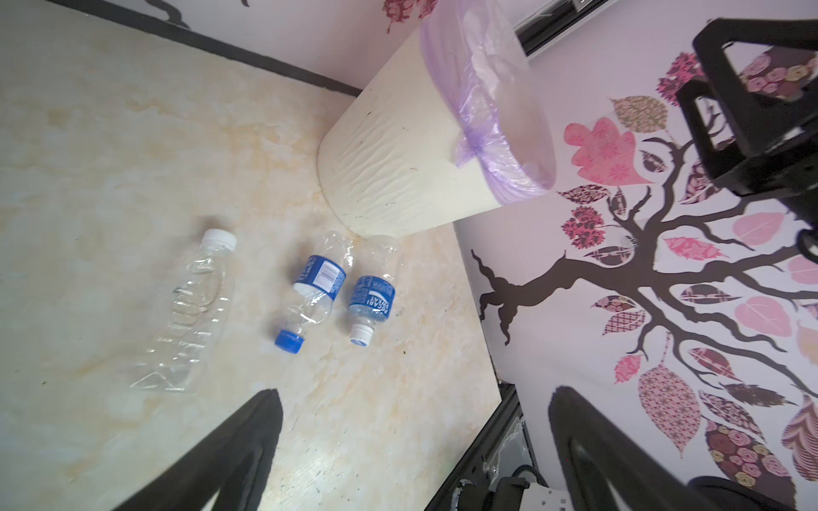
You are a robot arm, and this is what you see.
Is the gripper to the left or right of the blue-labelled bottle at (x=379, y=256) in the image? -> right
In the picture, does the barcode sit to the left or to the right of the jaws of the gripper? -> left
